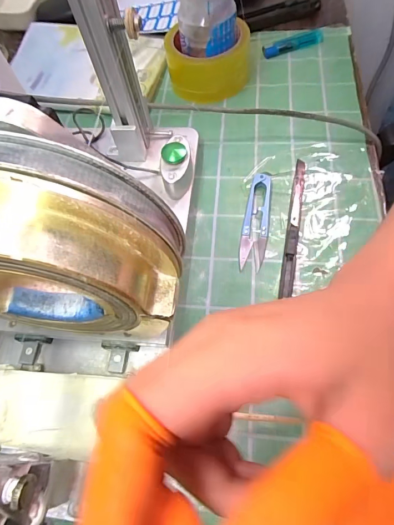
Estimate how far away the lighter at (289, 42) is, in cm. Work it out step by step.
Endpoints: (262, 52), (322, 34)
Real size: about 8.1 cm
Size in the image = sqrt((322 - 262)^2 + (52 - 34)^2) = 63 px
Focal length: about 340 px
Depth = focal length * real size / size in the image = 340 * 8.1 / 63 = 43.7 cm
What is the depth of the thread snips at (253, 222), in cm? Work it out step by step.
Endpoints: (269, 174), (255, 272)
Real size: about 9.4 cm
Size in the image = sqrt((269 - 255)^2 + (272 - 174)^2) = 99 px
Depth = focal length * real size / size in the image = 340 * 9.4 / 99 = 32.3 cm
